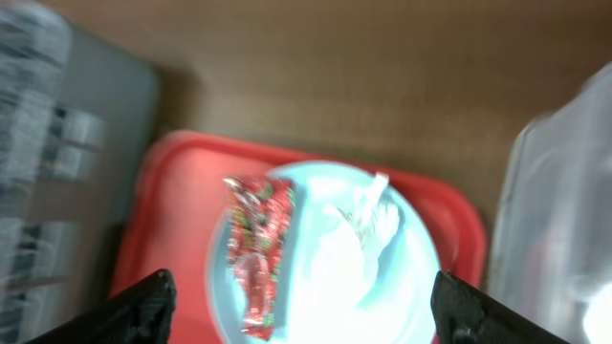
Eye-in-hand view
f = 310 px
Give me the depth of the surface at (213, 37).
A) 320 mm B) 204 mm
A) 320 mm
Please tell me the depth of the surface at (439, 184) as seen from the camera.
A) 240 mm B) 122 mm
A) 240 mm
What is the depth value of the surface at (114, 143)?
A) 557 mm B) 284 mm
B) 284 mm
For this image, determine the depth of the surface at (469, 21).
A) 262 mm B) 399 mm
A) 262 mm
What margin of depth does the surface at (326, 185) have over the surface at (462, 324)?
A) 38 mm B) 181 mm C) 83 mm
B) 181 mm
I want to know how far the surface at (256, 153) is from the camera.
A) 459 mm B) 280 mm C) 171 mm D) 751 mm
B) 280 mm
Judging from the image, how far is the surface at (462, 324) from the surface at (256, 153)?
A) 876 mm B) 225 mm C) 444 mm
B) 225 mm
